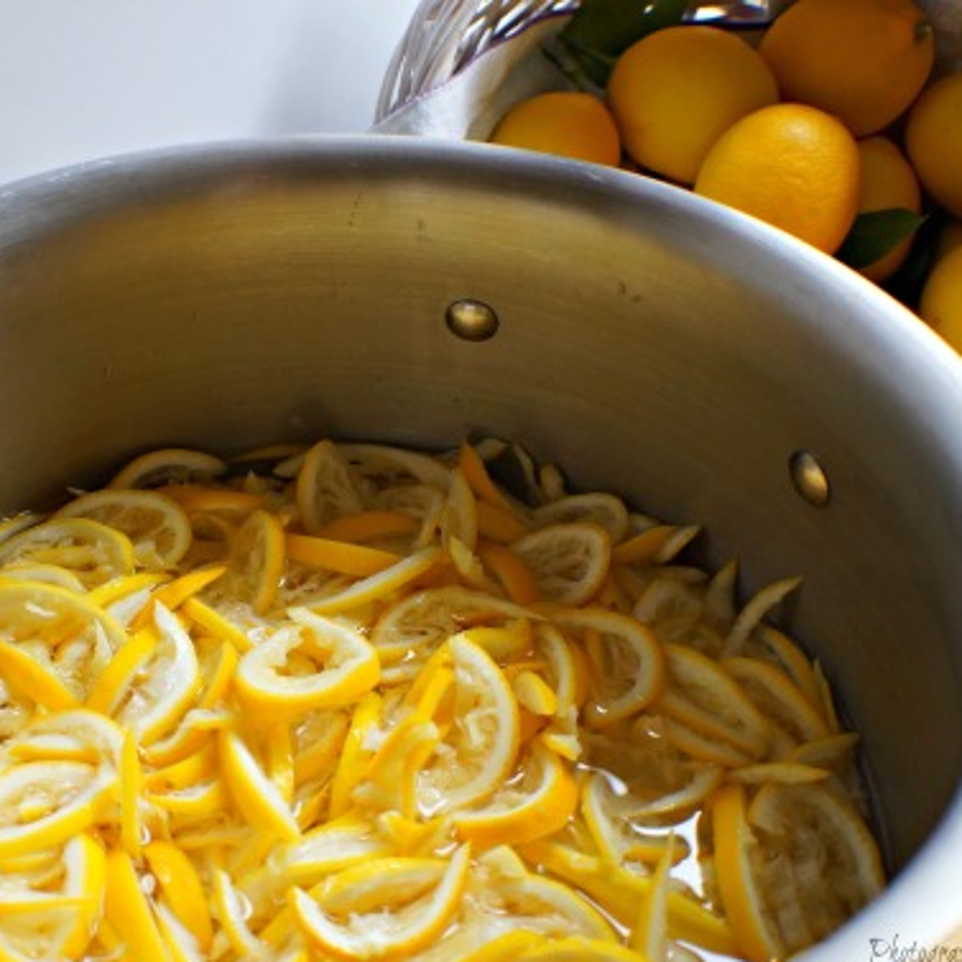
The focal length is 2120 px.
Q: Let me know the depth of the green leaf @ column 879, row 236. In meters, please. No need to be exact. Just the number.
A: 0.84
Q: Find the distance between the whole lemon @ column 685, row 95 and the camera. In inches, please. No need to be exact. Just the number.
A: 34
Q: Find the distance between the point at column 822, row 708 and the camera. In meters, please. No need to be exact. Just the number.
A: 0.79
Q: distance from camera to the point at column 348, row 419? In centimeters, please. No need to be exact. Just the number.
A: 89
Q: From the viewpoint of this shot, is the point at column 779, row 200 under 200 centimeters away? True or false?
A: true
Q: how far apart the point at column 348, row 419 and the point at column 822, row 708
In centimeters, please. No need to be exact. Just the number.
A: 24
